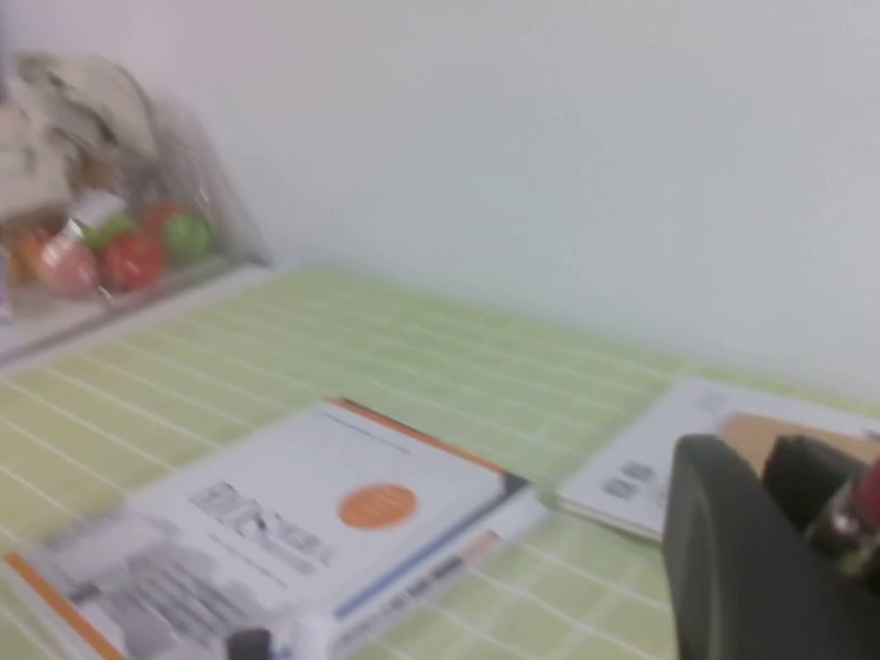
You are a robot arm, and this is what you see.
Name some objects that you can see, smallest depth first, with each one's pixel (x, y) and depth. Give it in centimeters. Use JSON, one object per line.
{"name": "white book", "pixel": [315, 531], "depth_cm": 52.2}
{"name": "white book", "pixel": [624, 486], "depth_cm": 58.3}
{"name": "beige cloth bag", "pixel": [65, 117], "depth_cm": 110.4}
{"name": "green apple", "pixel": [99, 237], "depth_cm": 111.2}
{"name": "green apple", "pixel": [186, 237], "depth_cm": 120.7}

